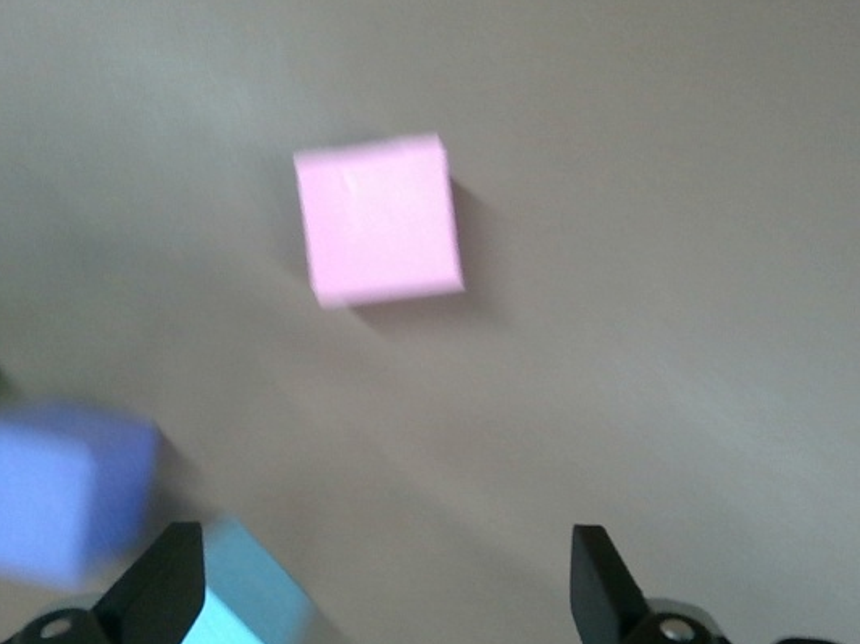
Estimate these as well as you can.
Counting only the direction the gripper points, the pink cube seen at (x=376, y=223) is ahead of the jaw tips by 11cm.
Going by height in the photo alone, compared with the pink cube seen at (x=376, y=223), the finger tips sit lower.
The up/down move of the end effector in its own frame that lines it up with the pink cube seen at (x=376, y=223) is 10cm up.
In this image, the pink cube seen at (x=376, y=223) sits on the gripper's left.
